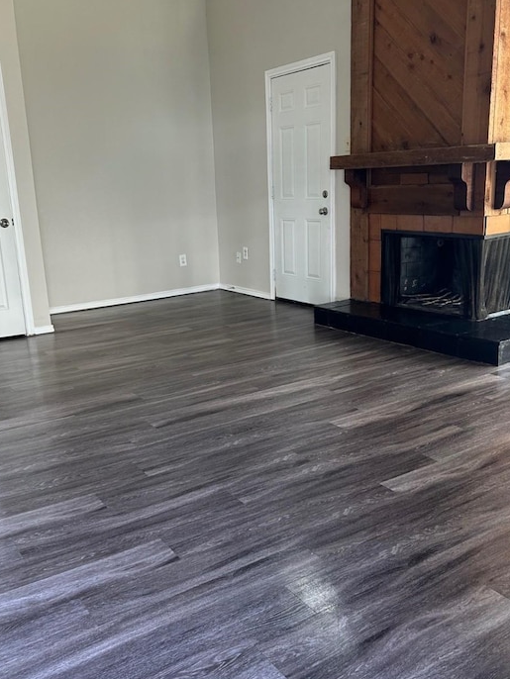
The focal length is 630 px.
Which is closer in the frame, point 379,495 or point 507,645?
point 507,645

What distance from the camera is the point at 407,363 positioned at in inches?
161

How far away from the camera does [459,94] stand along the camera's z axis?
4.22 m

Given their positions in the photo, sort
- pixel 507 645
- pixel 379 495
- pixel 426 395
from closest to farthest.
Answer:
pixel 507 645, pixel 379 495, pixel 426 395

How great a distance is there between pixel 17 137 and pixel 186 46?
7.67 ft

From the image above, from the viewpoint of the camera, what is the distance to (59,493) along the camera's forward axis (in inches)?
102

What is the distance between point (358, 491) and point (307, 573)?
580 mm

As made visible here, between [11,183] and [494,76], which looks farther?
[11,183]

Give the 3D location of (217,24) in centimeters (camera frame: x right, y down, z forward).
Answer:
(-39, -323, 653)

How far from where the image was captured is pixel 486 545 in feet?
6.98

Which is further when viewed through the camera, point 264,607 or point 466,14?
point 466,14

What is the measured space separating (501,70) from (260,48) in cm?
266

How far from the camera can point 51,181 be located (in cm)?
597

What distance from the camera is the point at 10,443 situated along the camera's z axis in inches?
123

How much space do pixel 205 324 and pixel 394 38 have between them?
104 inches

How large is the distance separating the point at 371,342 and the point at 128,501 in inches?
102

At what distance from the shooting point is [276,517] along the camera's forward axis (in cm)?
234

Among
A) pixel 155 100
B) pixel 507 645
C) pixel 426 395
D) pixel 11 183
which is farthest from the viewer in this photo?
pixel 155 100

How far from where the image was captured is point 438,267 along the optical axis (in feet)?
17.1

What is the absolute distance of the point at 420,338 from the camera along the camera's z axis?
14.3 feet

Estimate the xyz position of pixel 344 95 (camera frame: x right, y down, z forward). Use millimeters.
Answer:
(714, -1962, 5151)

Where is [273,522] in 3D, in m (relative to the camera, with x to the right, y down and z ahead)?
(0.07, 0.67, 2.31)

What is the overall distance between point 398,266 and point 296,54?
2121 mm
